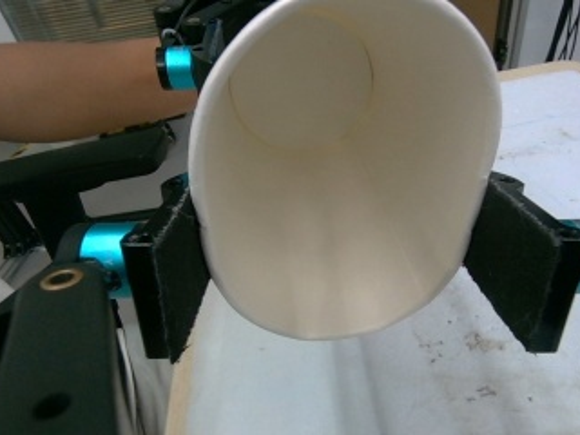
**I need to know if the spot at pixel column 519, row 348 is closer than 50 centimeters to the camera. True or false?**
true

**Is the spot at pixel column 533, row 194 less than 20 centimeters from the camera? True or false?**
false

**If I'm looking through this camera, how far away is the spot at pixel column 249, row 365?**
I'd say 24.1 centimeters.

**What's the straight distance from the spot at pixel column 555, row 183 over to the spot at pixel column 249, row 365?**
Looks like 29.8 centimeters.

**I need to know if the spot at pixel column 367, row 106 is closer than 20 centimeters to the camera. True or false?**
true

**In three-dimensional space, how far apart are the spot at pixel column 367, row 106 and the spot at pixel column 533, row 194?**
24.5 centimeters or so.

